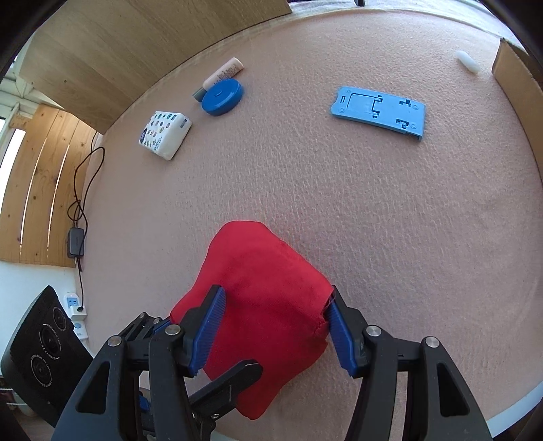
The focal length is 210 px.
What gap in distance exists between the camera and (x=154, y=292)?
0.204m

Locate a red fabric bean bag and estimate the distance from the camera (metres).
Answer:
(265, 271), 0.112 metres

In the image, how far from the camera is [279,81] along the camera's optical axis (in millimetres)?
170

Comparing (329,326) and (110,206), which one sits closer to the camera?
(329,326)

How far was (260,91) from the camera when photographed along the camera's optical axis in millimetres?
177

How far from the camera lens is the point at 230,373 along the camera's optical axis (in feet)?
0.280

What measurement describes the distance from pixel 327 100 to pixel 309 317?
0.168 meters

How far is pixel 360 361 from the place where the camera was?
0.060m

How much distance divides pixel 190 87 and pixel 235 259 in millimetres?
272

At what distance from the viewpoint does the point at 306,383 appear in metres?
0.130

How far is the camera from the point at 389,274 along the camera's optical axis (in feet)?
0.392

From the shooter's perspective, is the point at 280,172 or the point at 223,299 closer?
the point at 223,299

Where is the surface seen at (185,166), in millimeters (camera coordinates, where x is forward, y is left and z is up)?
(204, 95, 75)

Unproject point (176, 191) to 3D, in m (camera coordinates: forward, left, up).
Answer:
(0.204, 0.103, 0.047)

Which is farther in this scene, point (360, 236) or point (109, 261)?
point (109, 261)

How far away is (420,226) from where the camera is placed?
114mm

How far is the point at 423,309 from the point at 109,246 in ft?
1.320

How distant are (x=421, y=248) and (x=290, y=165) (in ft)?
0.371
